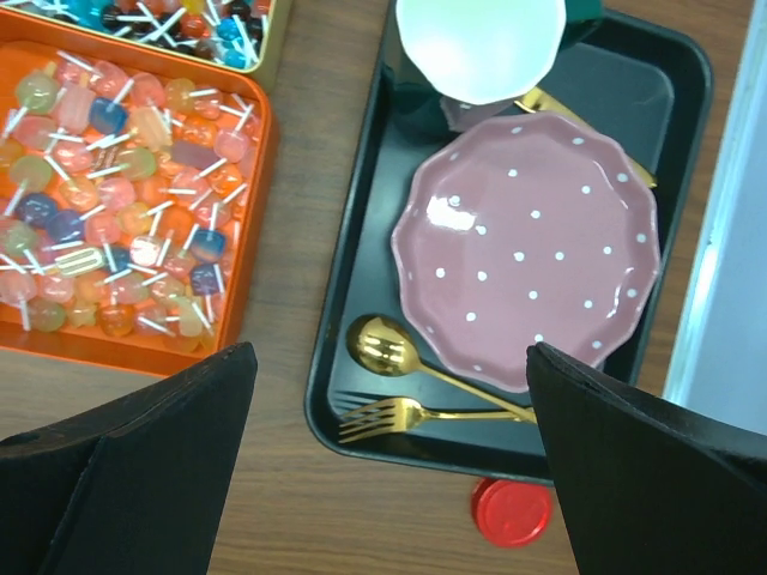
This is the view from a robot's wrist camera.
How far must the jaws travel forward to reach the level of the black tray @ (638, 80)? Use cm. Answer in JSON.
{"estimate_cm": 27.2}
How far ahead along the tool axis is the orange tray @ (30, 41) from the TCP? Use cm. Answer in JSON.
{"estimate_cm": 22.4}
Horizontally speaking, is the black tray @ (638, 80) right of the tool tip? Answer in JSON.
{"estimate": true}
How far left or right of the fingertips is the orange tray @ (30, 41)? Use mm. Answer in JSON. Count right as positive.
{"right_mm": -224}
